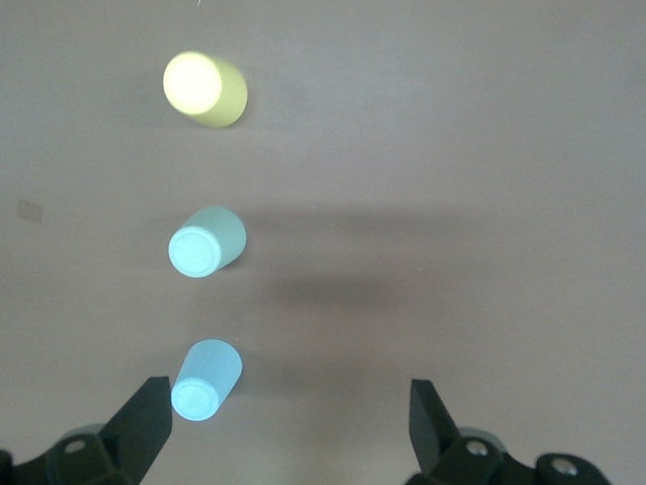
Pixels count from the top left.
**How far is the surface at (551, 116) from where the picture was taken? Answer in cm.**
46.7

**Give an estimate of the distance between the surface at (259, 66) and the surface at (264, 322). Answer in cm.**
31.4

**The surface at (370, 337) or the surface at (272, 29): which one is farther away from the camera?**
surface at (370, 337)

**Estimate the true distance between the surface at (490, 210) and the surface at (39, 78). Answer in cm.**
55.3

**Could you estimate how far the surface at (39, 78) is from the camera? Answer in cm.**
46.4

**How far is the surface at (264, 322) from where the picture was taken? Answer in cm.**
53.2

